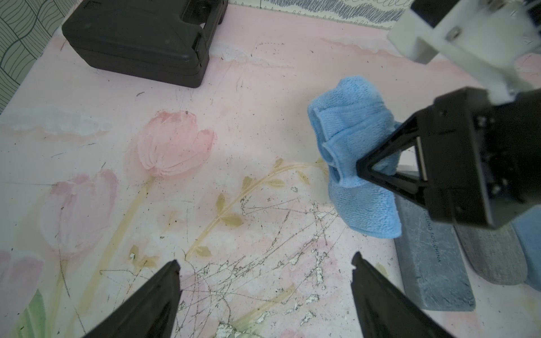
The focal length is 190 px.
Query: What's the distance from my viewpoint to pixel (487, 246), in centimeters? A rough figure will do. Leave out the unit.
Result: 25
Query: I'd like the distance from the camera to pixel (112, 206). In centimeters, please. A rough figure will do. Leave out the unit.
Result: 25
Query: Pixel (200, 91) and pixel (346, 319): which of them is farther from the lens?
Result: pixel (200, 91)
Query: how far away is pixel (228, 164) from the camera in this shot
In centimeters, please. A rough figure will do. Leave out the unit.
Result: 28
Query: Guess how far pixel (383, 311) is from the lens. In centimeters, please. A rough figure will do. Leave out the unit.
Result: 7
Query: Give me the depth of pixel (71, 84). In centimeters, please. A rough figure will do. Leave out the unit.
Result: 31
